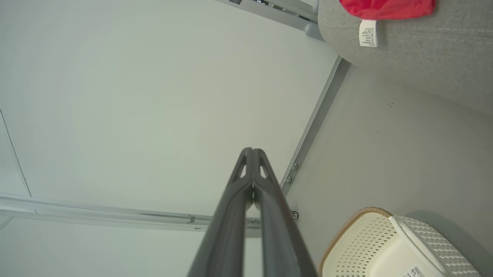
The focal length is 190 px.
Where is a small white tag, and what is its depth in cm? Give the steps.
Location: (368, 41)
Edge pixels: (368, 20), (368, 46)
Span in pixels = 46 − 20 = 26 px
Actual span ≈ 2.8 cm
Distance = focal length × actual span / span in pixels = 190 × 2.8 / 26 = 20.5 cm
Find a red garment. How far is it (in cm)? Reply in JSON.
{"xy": [375, 10], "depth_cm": 18.5}
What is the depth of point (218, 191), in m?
0.898
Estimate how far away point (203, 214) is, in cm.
96.5
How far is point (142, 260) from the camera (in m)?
0.686
